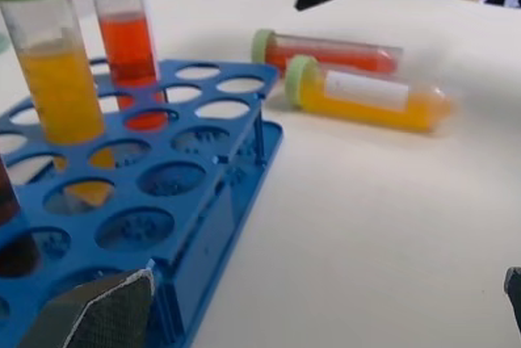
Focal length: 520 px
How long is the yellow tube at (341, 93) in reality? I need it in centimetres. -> 10.9 cm
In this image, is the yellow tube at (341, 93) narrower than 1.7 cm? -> No
